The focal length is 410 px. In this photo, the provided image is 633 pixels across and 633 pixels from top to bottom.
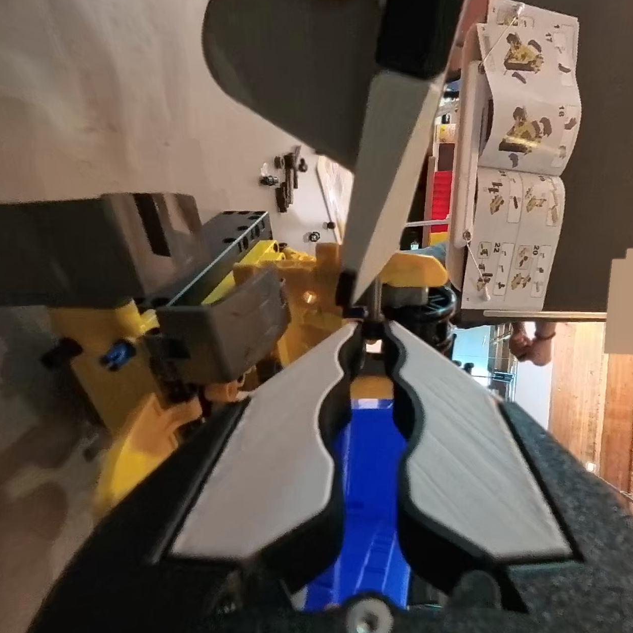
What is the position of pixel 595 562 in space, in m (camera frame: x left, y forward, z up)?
(-0.043, 0.053, -0.038)

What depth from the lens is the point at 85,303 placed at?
0.356 feet

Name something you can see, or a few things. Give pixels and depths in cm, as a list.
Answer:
- model (103,385): 12.5 cm
- open instruction booklet (524,132): 49.2 cm
- thin grey axle (376,301): 14.5 cm

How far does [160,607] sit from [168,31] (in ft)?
0.663

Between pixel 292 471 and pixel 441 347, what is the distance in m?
0.100

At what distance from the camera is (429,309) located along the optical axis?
15.3cm

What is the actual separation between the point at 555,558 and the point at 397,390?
54mm

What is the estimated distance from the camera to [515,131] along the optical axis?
0.490m

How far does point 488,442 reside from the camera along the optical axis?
0.078m

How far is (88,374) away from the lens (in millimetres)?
124

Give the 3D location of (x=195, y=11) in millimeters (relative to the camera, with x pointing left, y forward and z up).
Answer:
(48, 205, 128)

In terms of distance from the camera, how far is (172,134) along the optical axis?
191 millimetres

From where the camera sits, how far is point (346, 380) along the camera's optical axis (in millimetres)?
103

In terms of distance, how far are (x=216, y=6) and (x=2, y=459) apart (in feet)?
0.419

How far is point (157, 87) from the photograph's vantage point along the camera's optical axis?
0.182 meters

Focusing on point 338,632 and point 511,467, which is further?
point 511,467
